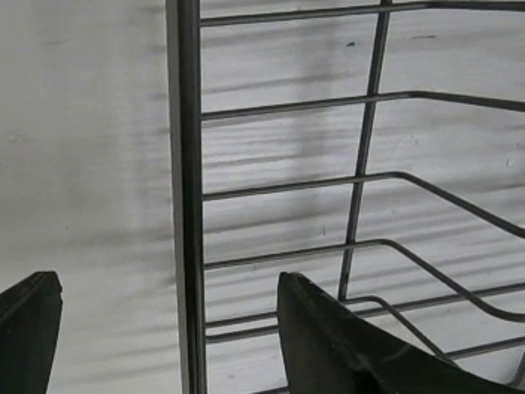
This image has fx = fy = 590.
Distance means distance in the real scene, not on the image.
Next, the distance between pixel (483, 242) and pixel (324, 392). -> 22.2 cm
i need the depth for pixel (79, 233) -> 22.0 cm
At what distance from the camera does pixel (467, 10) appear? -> 22.6 cm
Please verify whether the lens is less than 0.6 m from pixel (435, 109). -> yes
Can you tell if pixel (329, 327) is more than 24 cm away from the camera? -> no
